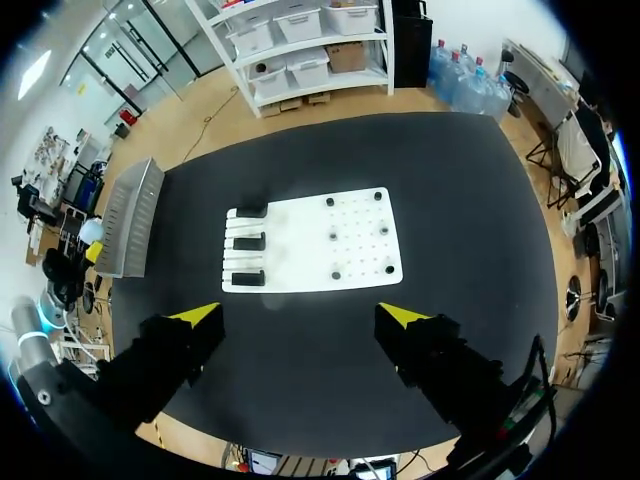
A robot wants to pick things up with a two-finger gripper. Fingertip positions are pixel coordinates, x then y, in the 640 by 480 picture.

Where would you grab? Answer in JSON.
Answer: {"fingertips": [[254, 234], [254, 257]]}

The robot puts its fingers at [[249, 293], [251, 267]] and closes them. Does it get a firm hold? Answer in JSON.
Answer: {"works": true}

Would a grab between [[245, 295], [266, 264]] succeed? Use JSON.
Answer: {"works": true}

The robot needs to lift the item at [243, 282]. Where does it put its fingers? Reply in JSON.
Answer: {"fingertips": [[253, 268], [253, 293]]}

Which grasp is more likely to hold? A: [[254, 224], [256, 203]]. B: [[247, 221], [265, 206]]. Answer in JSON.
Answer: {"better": "A", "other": "too_narrow"}

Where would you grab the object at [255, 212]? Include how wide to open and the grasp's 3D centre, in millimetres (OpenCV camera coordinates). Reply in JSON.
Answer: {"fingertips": [[253, 230], [257, 198]], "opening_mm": 61, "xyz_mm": [-93, -35, 368]}

